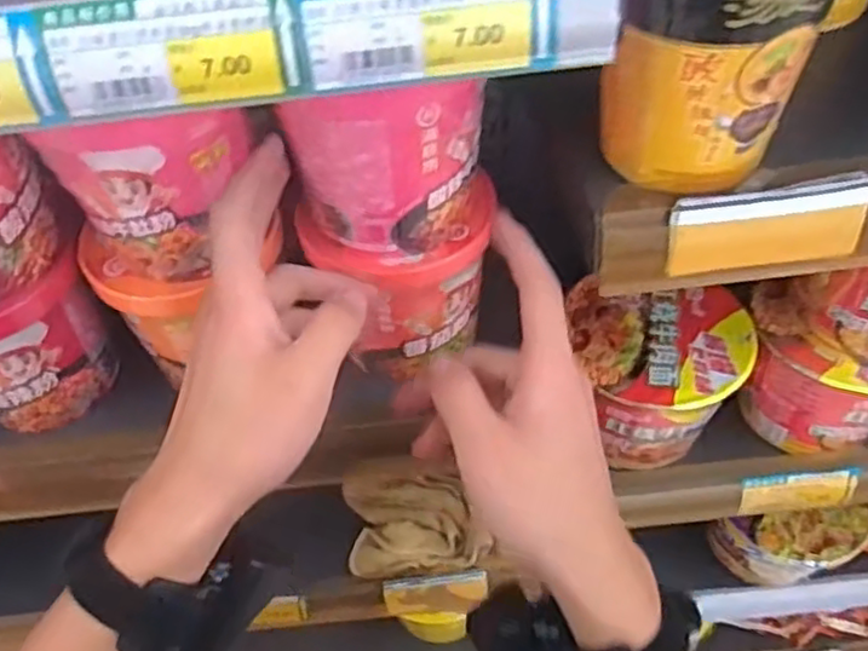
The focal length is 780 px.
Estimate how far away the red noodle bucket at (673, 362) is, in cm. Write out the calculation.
Edges: (659, 292), (659, 468)
Real size ≈ 12.8 cm
Apparent size = 468 − 292 = 176 px
Depth = focal length × real size ÷ apparent size = 780 × 12.8 ÷ 176 = 56.7 cm
